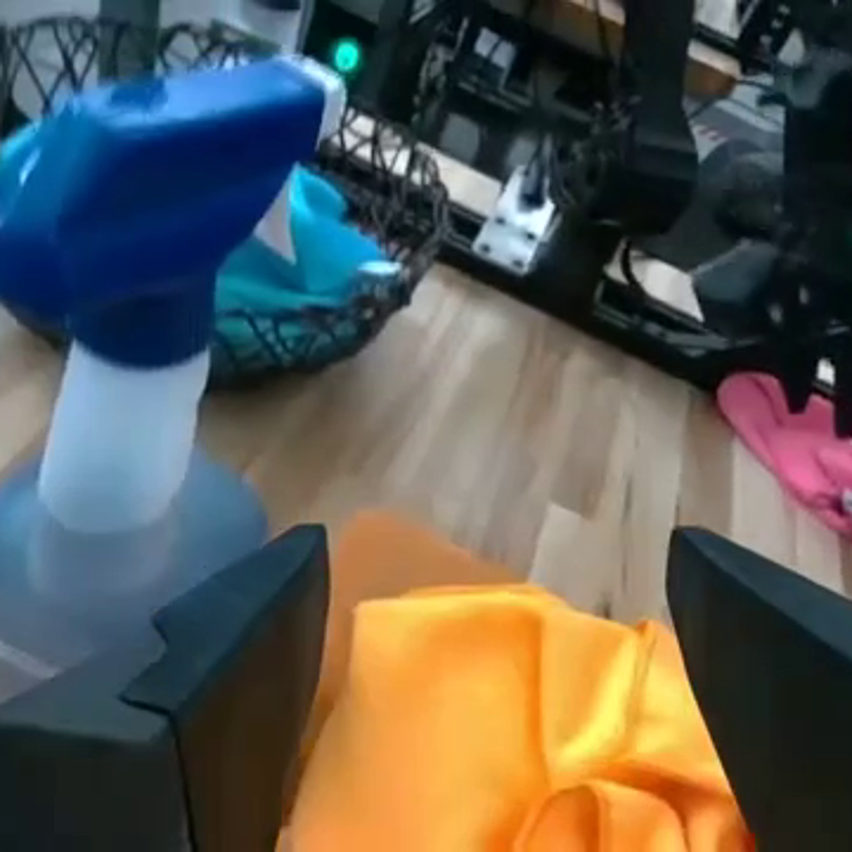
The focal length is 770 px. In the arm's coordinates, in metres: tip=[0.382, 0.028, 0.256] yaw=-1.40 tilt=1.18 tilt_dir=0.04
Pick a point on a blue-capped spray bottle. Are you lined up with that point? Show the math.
Blue-capped spray bottle: pixel (138, 356)
Where the gripper would land if lowered straight down: below the picture
Gap right in the picture ≈ -0.071 m
Gap up in the picture ≈ 0.077 m
Picture right, in the arm's axes = (cos(yaw), sin(yaw)) = (cos(-1.40), sin(-1.40)) = (0.170, -0.985)
Picture up, in the arm's axes = (-sin(yaw), cos(yaw)) = (0.985, 0.170)
Move = gap right · picture right + gap up · picture up = -0.071 · (0.170, -0.985) + 0.077 · (0.985, 0.170) = (0.064, 0.083) m
Goal = tip + move = (0.382, 0.028) + (0.064, 0.083) = (0.446, 0.111) m
Length of the move = √(0.064² + 0.083²) = 0.105 m
Lined up (within 0.02 m)? 0.105 ≥ 0.02, so no
